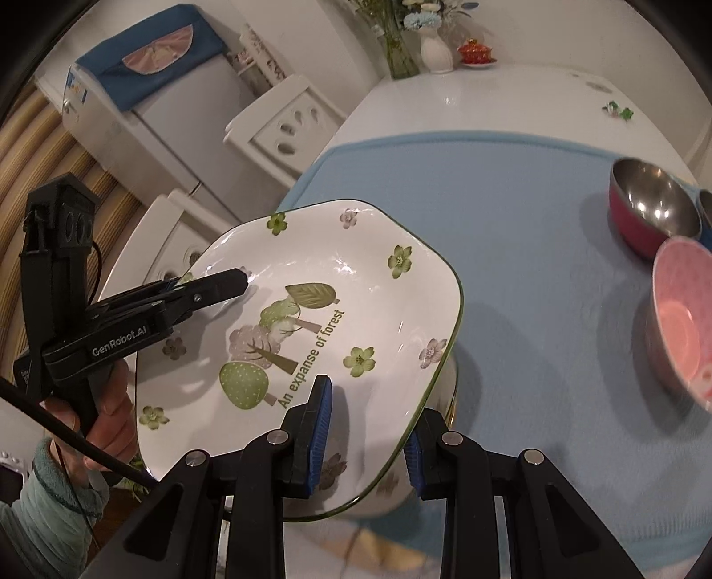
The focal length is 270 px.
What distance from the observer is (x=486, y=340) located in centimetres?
20.2

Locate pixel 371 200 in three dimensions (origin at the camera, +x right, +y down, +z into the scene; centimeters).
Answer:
(1.7, -14.6, 33.1)

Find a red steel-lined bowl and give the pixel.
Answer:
[650,205]

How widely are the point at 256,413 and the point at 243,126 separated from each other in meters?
0.56

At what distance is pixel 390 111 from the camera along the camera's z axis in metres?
0.48

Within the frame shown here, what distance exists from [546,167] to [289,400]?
0.37 meters

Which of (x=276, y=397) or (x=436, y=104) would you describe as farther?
(x=436, y=104)

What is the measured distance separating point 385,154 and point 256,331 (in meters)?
0.35

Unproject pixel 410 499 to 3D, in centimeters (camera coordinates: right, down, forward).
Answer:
(3.9, 13.6, 16.7)

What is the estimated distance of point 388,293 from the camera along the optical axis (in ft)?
0.47

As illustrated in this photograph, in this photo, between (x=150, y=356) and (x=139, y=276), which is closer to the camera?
(x=150, y=356)

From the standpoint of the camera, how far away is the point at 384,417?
0.10 meters

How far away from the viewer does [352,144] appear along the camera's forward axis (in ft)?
1.41

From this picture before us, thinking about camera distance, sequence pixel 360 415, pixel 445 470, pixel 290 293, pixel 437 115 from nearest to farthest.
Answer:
pixel 445 470
pixel 360 415
pixel 290 293
pixel 437 115

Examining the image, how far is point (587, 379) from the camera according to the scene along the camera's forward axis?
0.15m

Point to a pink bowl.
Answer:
[681,321]

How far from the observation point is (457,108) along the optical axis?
39.6 centimetres

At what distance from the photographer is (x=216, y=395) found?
0.519 ft

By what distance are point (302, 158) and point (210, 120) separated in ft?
1.86
